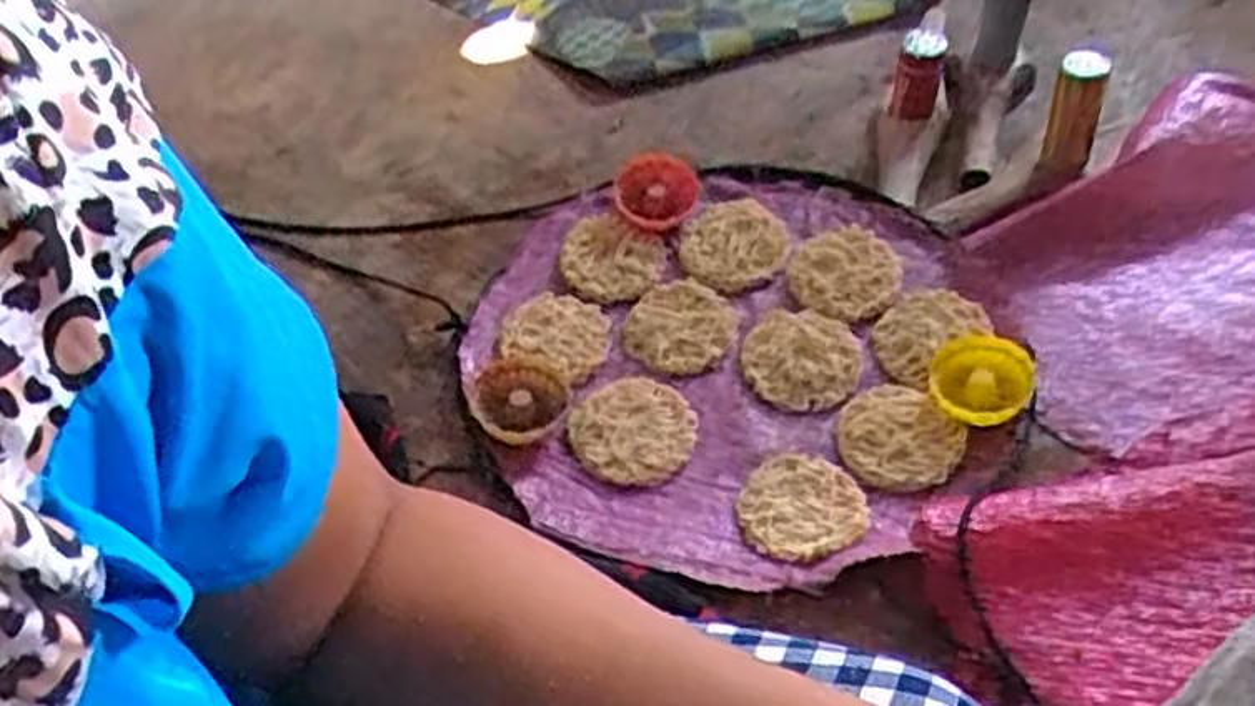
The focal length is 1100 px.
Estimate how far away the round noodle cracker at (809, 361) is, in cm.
72.7
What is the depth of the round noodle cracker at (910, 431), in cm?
67.5
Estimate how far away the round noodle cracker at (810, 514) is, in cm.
64.7
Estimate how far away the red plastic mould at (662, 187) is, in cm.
81.7
